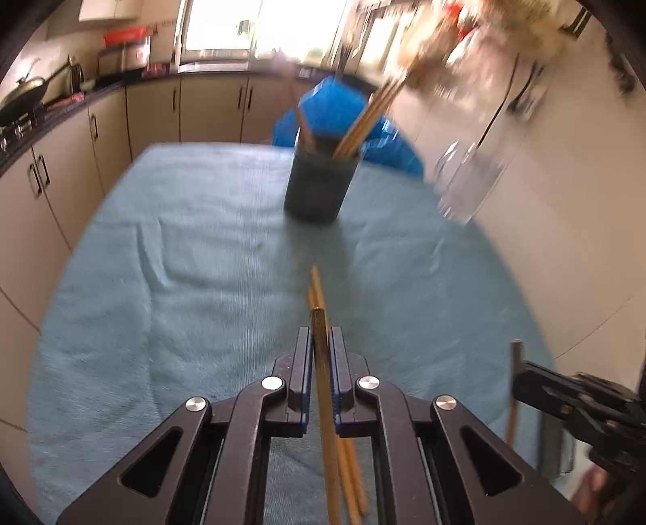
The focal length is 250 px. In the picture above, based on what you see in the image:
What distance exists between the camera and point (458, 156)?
1.257 ft

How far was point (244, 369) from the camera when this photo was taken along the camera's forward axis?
0.179m

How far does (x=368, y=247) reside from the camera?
31.3 cm

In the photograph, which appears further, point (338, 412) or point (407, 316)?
point (407, 316)

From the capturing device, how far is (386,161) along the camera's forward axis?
54.0 centimetres

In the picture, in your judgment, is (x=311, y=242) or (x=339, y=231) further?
(x=339, y=231)

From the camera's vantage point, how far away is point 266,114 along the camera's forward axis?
111.3cm

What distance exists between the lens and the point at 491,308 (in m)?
0.306

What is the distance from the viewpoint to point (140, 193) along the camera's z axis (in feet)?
0.888

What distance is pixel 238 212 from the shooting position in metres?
0.293

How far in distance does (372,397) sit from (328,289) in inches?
7.19

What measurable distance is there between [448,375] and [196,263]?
28.6 cm

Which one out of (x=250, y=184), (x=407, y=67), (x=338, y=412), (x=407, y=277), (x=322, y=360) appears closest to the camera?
(x=338, y=412)

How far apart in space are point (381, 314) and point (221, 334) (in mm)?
158

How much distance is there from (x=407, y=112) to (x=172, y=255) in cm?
106.8

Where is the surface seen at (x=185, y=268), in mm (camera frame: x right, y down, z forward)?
(-135, -2, 222)

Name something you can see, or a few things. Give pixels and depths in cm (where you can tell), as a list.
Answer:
- glass mug (464, 185)
- blue cloth (161, 302): 19.2 cm
- dark utensil holder (319, 185): 26.7 cm

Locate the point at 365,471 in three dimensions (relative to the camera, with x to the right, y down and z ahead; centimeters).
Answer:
(3.5, 15.7, 14.4)
